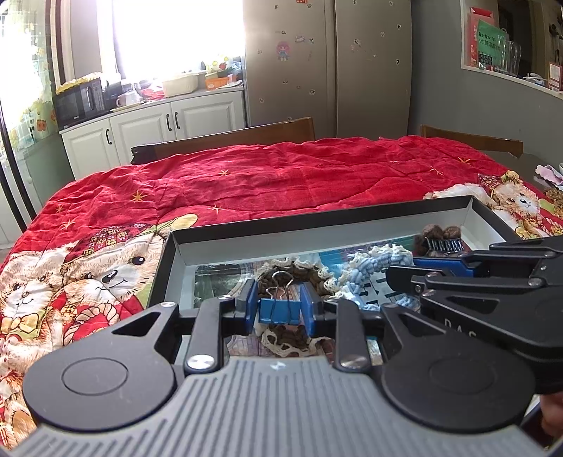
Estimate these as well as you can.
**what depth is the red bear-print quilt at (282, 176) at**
It's roughly 35.8 centimetres from the lens.

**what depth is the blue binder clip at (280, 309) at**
It's roughly 12.1 centimetres from the lens.

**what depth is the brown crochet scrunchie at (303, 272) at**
It's roughly 18.7 centimetres from the lens.

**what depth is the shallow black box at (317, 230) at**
It's roughly 22.6 centimetres from the lens.

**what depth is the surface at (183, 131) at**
It's roughly 151.0 centimetres from the lens.

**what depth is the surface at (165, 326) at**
It's roughly 7.6 centimetres from the lens.

